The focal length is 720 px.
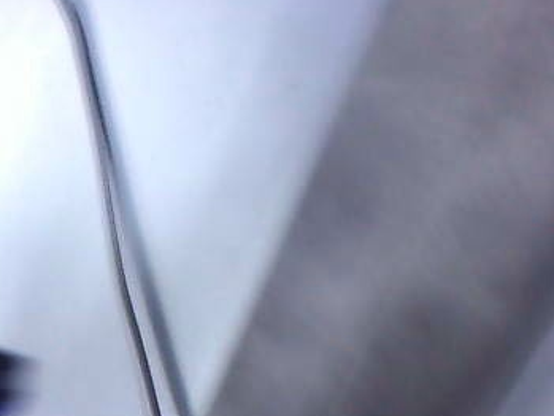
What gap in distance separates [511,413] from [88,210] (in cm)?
13.6

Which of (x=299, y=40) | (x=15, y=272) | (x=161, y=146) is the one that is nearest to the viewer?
(x=299, y=40)

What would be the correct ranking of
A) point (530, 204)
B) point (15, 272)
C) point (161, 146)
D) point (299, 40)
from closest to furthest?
1. point (530, 204)
2. point (299, 40)
3. point (161, 146)
4. point (15, 272)

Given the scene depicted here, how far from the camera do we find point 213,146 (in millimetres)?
189

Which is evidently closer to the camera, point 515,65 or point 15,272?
point 515,65

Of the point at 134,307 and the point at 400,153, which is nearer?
the point at 400,153

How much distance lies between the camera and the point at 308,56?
171mm

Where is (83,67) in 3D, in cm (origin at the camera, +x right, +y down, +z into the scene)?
(-5.7, -4.1, 21.8)

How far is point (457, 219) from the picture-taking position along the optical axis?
0.451ft

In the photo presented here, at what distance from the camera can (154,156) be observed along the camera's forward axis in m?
0.20

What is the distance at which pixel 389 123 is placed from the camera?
15.1 cm

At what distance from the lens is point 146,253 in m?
0.21

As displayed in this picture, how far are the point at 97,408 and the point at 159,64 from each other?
4.19 inches

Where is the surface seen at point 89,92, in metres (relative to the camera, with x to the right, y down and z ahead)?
(-0.055, -0.033, 0.217)

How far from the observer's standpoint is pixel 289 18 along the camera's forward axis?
17.4cm

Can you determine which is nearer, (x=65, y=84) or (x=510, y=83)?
(x=510, y=83)

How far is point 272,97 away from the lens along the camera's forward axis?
0.583 feet

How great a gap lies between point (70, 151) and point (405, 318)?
126 millimetres

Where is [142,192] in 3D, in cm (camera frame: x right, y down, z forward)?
(-3.8, -0.4, 20.6)

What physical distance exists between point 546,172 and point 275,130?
70 mm

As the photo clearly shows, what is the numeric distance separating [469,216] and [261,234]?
2.40 inches

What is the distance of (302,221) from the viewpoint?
6.61 inches

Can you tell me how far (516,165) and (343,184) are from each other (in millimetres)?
40
